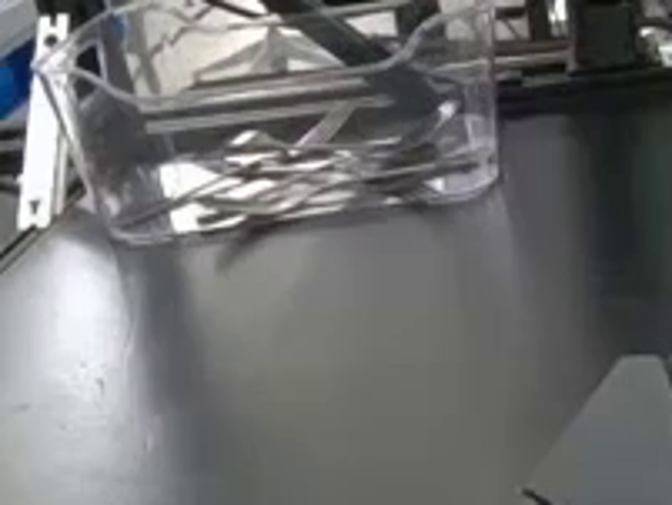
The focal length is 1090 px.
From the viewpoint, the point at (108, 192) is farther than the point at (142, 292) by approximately 9.1 centimetres.
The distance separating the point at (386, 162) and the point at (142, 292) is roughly 15.6 centimetres.
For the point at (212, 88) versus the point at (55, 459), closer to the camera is the point at (55, 459).
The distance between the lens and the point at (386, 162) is 63.4 centimetres.
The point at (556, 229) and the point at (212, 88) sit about 22.1 centimetres from each other.
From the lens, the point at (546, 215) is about 55.5 centimetres away.
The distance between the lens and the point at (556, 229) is 54.0 centimetres.
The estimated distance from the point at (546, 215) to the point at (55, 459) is 25.9 centimetres.
